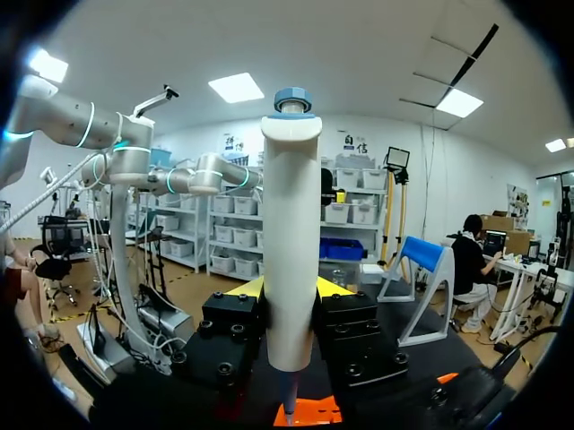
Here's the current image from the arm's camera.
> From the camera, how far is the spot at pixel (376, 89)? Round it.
It's 1.9 m away.
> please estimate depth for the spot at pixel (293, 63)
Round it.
The spot at pixel (293, 63) sits about 1.6 m away.
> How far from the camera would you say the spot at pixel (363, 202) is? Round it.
Somewhere near 2.0 m.
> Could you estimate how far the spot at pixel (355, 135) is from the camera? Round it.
It's 2.6 m away.
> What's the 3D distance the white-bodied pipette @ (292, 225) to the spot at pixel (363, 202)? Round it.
Best guess: 2.1 m.
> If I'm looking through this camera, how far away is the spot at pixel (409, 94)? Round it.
1.7 m from the camera.
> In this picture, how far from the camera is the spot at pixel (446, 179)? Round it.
Roughly 2.3 m from the viewpoint.
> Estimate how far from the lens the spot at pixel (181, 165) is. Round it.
Approximately 2.8 m.
